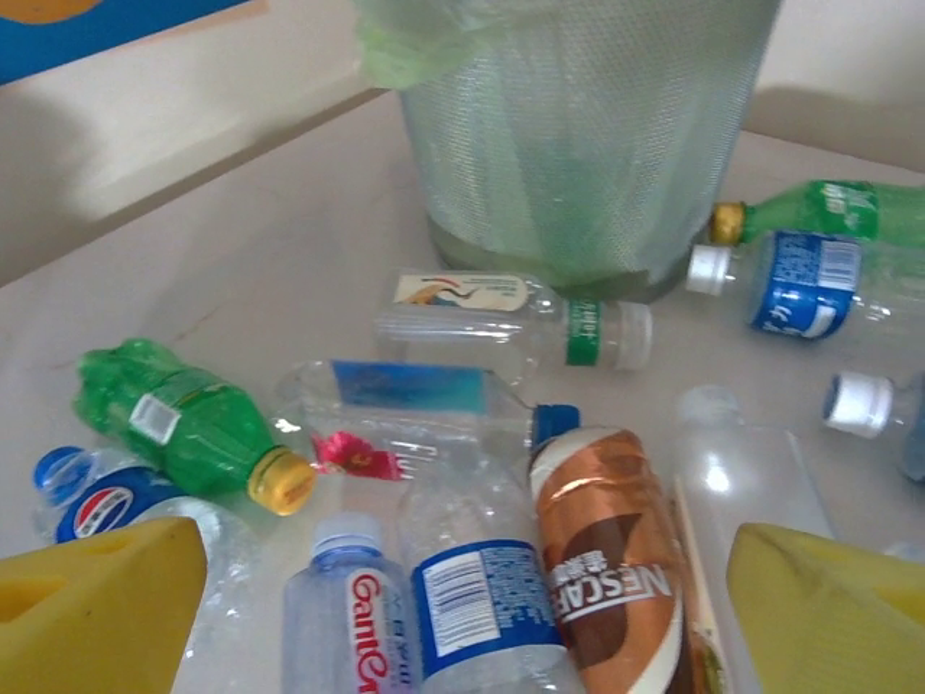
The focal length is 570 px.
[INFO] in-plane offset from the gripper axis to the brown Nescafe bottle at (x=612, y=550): 2.2 inches to the right; 3.8 inches down
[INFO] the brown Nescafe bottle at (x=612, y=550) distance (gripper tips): 5.7 inches
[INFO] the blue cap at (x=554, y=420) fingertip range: 7.8 inches
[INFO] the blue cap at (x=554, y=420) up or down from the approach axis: down
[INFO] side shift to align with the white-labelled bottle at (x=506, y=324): 0.9 inches to the right
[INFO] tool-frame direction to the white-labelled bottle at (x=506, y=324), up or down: down
